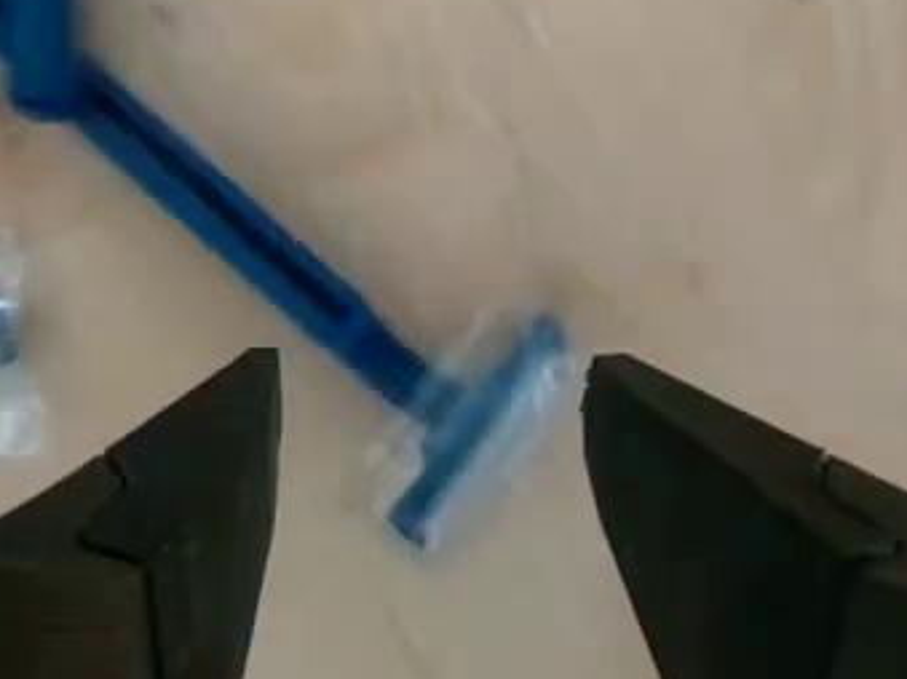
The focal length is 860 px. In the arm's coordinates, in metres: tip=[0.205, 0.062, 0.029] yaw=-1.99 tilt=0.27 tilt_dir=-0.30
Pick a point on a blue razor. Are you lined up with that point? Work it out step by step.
Blue razor: pixel (260, 271)
Where the gripper would land: (414, 321)
Offset right in the picture ≈ -0.025 m
Offset up in the picture ≈ 0.010 m
Picture right, in the arm's axes = (cos(yaw), sin(yaw)) = (cos(-1.99), sin(-1.99)) = (-0.407, -0.913)
Picture up, in the arm's axes = (-sin(yaw), cos(yaw)) = (0.913, -0.407)
Move = offset right × picture right + offset up × picture up = -0.025 × (-0.407, -0.913) + 0.010 × (0.913, -0.407) = (0.019, 0.019) m
Goal = tip + move = (0.205, 0.062) + (0.019, 0.019) = (0.224, 0.081) m
Distance to move = √(0.019² + 0.019²) = 0.027 m
Lined up (within 0.02 m)? 0.027 ≥ 0.02, so no
